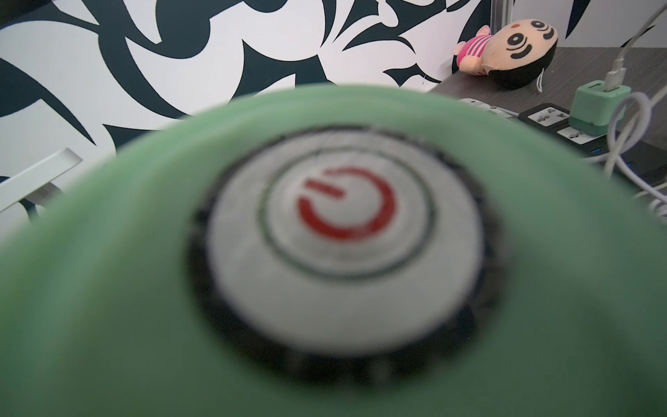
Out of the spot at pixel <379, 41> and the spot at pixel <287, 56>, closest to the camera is the spot at pixel <287, 56>.
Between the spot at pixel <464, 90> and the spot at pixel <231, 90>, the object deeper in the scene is the spot at pixel <464, 90>.
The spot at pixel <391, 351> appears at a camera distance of 8.1 cm.
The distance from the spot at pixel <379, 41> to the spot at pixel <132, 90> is 46.7 cm.
